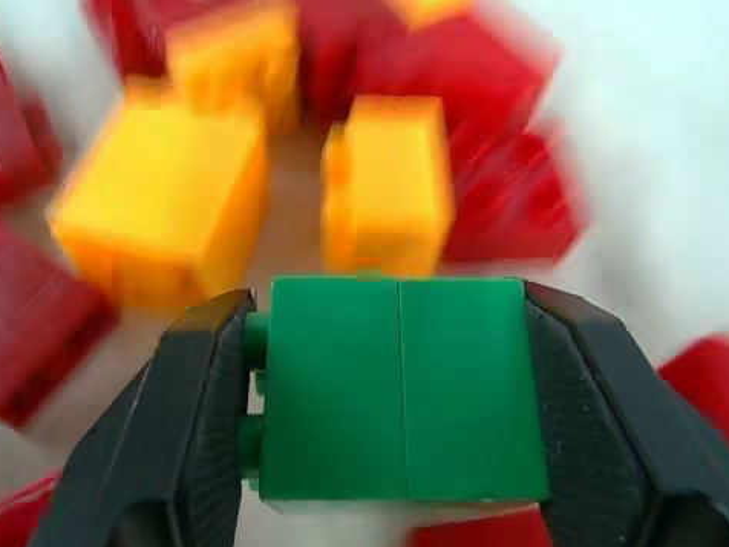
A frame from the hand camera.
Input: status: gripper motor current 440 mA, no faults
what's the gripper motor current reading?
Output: The gripper motor current is 440 mA.
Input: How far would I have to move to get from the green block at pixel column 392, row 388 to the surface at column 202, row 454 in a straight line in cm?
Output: roughly 2.8 cm
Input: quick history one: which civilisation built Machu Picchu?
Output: the Inca
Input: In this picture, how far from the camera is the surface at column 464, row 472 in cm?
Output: roughly 7.9 cm
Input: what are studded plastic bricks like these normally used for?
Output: building things in play
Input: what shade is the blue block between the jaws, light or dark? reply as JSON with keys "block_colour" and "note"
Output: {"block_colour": "green", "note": "the block between the jaws is green, not blue"}
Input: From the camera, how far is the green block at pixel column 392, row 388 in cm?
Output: roughly 8.3 cm
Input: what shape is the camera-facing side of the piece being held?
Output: roughly rectangular
